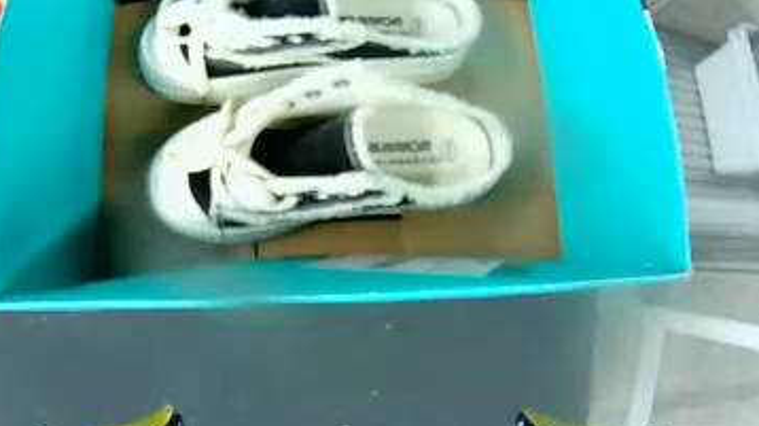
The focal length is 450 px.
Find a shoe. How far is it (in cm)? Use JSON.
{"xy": [348, 140], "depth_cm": 25.5}
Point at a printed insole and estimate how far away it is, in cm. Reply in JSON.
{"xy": [425, 147], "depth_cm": 31.5}
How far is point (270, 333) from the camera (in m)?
0.349
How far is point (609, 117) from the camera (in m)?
0.256
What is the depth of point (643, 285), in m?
0.352
